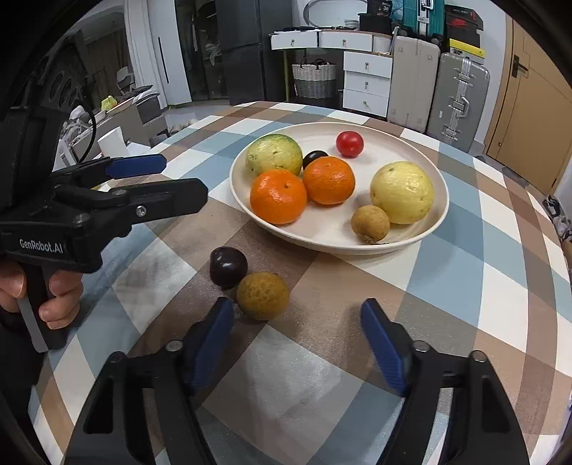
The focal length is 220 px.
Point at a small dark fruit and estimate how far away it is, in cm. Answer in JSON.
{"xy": [229, 265], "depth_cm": 12.5}
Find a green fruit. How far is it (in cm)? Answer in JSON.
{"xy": [272, 151], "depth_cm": 15.9}
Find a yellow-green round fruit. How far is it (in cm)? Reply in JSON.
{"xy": [402, 189], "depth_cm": 12.8}
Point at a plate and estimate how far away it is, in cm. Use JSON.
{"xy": [322, 228], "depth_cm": 16.1}
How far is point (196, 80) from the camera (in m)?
1.861
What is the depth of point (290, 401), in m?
0.093
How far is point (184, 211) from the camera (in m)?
0.105
